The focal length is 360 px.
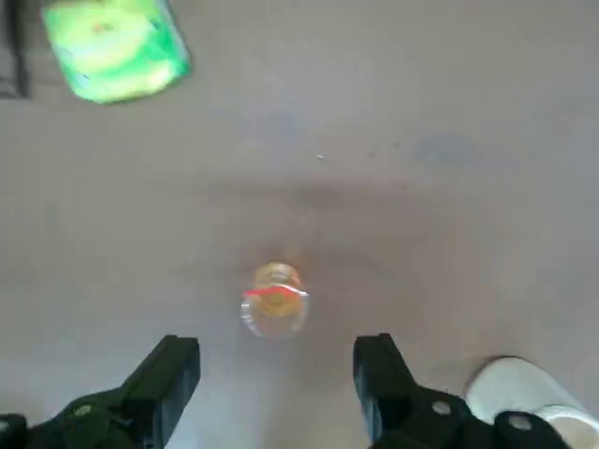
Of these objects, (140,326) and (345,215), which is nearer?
(345,215)

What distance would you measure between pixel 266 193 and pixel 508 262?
374mm

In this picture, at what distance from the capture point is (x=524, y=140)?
49.5 cm

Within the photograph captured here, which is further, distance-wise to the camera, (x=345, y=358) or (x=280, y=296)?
(x=345, y=358)

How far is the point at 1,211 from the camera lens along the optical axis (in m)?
0.515

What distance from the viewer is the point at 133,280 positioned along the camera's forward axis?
54.2 centimetres

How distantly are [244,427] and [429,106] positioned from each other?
1.915 feet

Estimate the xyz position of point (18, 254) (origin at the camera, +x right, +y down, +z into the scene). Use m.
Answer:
(-0.421, 0.039, 0.531)

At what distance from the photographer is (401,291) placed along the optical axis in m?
0.548

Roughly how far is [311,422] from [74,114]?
1.943 feet

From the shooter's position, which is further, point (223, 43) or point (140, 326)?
point (140, 326)

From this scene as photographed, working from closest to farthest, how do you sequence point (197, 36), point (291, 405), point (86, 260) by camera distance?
1. point (197, 36)
2. point (86, 260)
3. point (291, 405)

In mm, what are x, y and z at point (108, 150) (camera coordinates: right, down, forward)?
(-267, -108, 495)

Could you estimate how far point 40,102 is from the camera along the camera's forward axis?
47.8cm

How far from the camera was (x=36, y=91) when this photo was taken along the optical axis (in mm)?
475

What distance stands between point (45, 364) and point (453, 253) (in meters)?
0.664

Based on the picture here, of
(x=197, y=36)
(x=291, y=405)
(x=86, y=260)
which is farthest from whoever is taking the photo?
(x=291, y=405)

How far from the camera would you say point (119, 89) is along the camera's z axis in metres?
0.437

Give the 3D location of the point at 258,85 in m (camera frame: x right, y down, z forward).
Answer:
(-0.057, -0.188, 0.475)

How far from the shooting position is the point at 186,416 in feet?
1.984

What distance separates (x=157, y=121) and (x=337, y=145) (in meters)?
0.245

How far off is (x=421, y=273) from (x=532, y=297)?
0.180 meters

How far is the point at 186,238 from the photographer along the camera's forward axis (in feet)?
1.726
